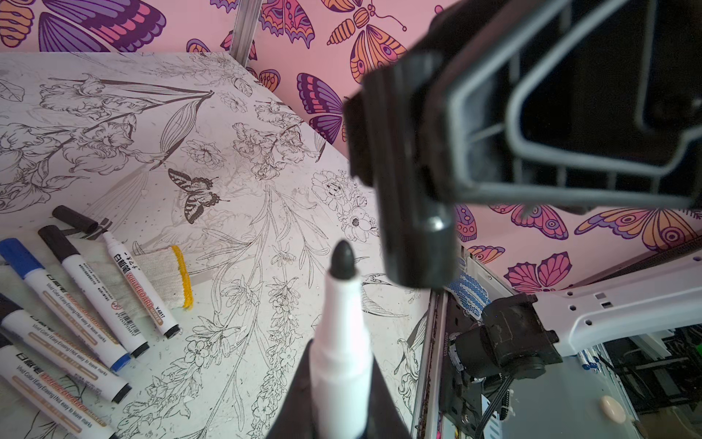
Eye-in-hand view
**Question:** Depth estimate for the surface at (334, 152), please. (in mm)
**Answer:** 611 millimeters

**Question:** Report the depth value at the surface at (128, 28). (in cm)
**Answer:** 43.0 centimeters

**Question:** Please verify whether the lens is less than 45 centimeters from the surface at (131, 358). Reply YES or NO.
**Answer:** YES

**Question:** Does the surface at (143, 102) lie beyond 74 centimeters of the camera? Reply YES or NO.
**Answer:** NO

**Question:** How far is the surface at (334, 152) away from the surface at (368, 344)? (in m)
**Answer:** 0.577 meters

